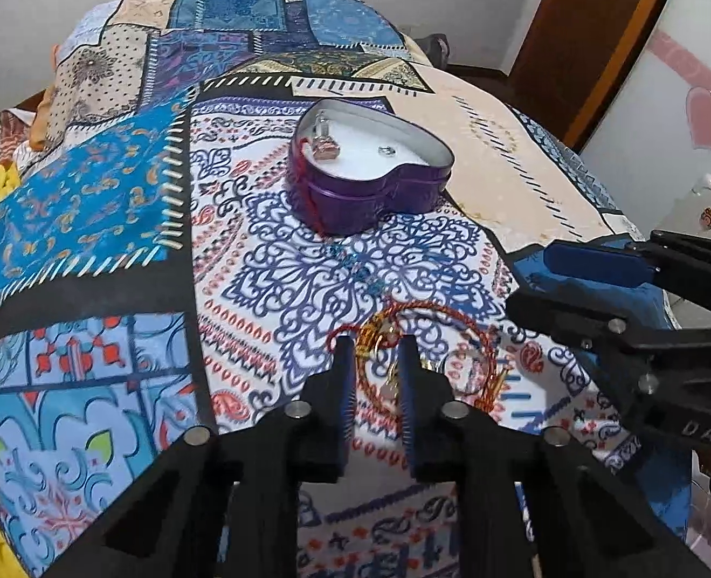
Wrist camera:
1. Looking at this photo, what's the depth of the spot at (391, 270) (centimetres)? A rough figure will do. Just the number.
16
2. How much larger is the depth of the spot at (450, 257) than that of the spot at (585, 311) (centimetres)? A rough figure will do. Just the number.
7
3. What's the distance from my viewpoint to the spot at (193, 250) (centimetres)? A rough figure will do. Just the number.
16
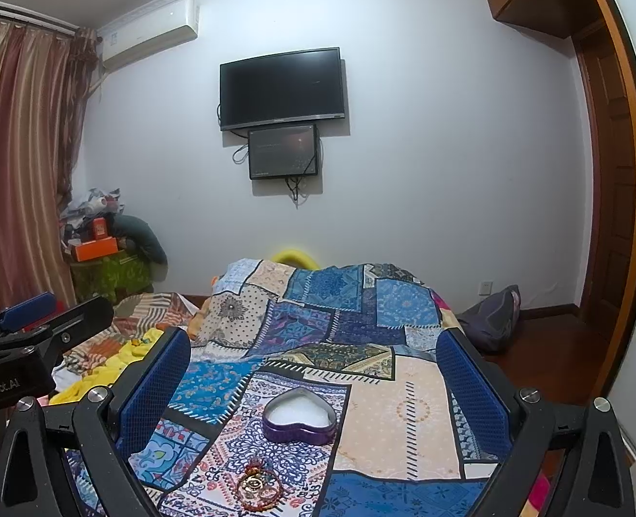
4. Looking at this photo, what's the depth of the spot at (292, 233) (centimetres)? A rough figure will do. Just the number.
175
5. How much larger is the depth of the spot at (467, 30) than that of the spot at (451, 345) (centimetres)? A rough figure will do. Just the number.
118
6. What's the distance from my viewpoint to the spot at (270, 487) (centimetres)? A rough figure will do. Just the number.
27
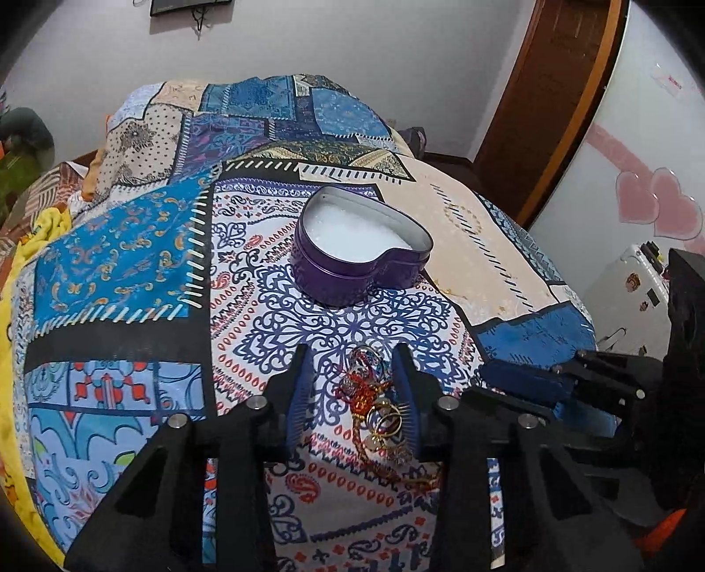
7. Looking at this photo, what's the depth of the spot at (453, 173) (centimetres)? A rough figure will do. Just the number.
185
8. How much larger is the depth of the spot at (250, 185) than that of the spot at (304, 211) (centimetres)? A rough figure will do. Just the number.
5
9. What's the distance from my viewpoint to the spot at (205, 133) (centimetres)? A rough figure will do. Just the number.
44
